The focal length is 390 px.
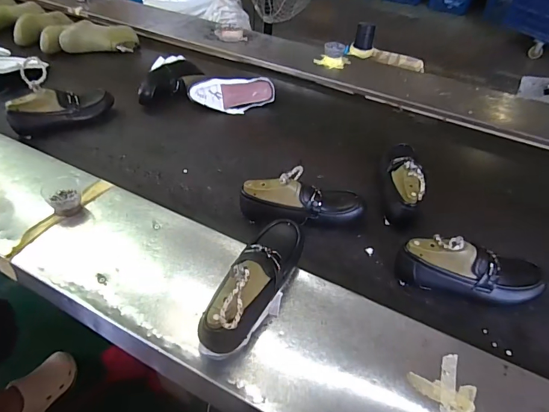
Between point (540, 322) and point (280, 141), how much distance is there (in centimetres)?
63.7

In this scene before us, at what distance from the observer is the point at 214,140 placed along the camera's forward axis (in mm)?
962

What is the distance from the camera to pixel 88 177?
2.556 feet

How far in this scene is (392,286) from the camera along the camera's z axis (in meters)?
0.680

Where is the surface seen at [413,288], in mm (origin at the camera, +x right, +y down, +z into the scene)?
(241, 144, 673)

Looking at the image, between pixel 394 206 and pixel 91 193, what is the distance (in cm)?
59.0

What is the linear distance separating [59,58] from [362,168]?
102.5 centimetres

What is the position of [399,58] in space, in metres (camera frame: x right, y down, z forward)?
(0.471, -0.556, 1.458)

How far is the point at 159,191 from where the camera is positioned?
2.683 feet

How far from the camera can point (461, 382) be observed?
0.520 metres

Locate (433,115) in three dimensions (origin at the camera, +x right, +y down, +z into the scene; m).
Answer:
(0.444, -0.251, 1.079)

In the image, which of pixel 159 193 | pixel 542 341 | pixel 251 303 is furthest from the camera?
pixel 159 193

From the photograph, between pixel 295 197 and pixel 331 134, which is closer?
pixel 295 197

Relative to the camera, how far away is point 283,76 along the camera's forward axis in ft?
3.960

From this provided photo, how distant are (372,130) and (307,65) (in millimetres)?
375

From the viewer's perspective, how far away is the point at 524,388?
51.2 cm

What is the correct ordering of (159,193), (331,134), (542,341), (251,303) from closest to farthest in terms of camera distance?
(251,303) → (542,341) → (159,193) → (331,134)

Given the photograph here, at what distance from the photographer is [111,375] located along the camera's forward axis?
3.761 ft

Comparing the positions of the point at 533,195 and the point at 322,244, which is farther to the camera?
the point at 533,195

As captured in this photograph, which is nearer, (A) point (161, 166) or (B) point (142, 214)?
(B) point (142, 214)

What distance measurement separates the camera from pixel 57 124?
37.06 inches

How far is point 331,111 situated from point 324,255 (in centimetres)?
51.5

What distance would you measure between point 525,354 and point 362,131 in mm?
621
